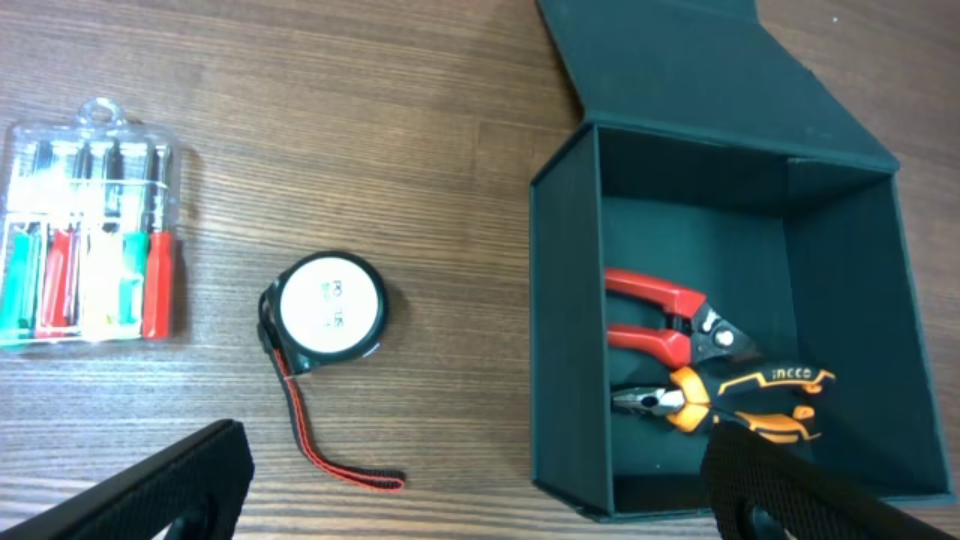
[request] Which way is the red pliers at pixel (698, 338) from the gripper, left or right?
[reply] right
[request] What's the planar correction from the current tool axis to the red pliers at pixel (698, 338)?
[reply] 13.4 cm to the right; 9.6 cm down
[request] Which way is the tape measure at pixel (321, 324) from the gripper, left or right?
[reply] left
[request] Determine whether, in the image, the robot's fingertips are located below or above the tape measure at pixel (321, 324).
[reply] below
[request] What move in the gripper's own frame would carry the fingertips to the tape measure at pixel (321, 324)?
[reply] 7.3 cm to the left; 4.9 cm down; 12.0 cm forward
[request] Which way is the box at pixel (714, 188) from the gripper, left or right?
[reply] right
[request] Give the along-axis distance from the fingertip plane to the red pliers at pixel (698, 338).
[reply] approx. 18.0 cm
